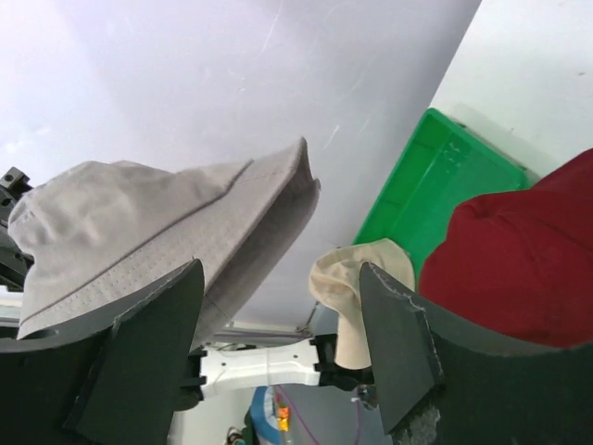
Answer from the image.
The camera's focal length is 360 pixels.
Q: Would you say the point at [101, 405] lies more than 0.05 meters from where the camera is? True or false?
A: true
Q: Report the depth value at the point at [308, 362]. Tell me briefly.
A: Looks like 0.610 meters.
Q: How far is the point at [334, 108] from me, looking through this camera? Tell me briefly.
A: Approximately 0.719 meters.
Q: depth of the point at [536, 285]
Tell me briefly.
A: Roughly 0.199 meters.
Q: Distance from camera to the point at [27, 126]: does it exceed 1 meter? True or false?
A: false
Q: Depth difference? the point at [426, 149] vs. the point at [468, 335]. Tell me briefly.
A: About 0.554 meters.
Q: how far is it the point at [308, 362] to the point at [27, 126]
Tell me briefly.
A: It's about 0.636 meters.
